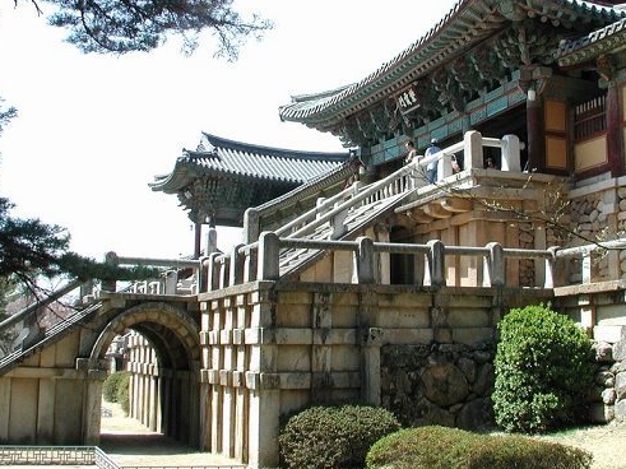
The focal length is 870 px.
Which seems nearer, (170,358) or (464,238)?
(464,238)

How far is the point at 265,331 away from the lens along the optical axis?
538 inches

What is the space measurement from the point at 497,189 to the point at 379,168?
898 centimetres

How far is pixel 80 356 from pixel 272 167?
19.8 metres

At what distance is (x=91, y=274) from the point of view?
870 cm

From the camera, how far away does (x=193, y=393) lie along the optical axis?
18363mm

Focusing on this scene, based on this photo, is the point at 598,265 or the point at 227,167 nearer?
the point at 598,265

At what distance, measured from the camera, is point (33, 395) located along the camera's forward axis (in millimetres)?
17091

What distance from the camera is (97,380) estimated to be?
56.6 ft

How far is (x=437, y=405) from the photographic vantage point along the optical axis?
47.5 ft

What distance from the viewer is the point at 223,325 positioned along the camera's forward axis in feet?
53.4

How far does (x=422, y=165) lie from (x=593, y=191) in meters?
3.52

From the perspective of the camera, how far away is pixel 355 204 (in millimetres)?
18344

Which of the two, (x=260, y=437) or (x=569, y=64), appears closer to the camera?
(x=260, y=437)

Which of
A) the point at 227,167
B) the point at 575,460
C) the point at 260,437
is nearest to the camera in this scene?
the point at 575,460

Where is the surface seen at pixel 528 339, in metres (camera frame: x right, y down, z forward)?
(3.33, 1.62, 13.41)

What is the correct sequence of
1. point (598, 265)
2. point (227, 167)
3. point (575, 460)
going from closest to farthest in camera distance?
point (575, 460), point (598, 265), point (227, 167)

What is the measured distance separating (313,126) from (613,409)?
1600cm

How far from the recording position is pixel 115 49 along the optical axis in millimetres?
9836

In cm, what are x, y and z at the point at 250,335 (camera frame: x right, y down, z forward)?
(-100, 162, 1410)

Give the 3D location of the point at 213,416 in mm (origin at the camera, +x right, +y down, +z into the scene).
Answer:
(-1857, 3398, 16559)

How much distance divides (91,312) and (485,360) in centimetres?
781

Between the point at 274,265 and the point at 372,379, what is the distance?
2414 mm
